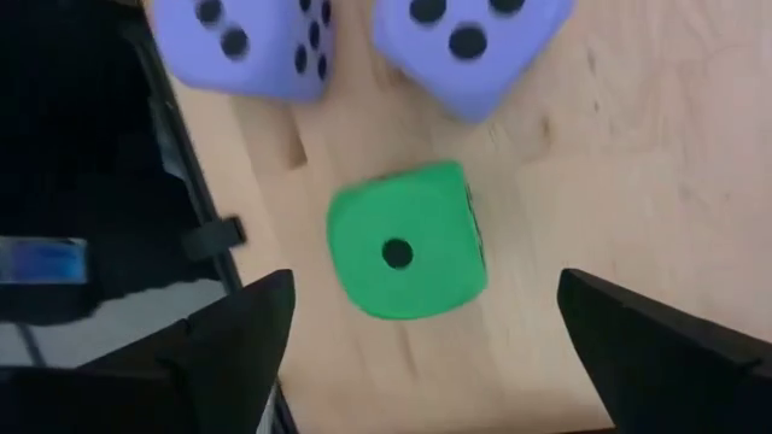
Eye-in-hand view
3.2 centimeters wide hole, the green die located at (408,245) pass or not
Reply YES or NO.
NO
what depth is the green die located at (408,245) at
I need it in cm.
20.6 centimeters
